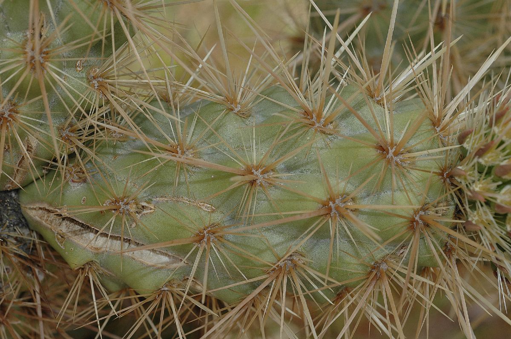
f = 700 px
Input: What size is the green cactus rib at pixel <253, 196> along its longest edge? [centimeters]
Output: Approx. 11.0 cm.
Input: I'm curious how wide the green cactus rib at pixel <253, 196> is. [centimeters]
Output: Approx. 4.7 cm.
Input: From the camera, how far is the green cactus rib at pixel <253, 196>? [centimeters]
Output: Approx. 18.2 cm.
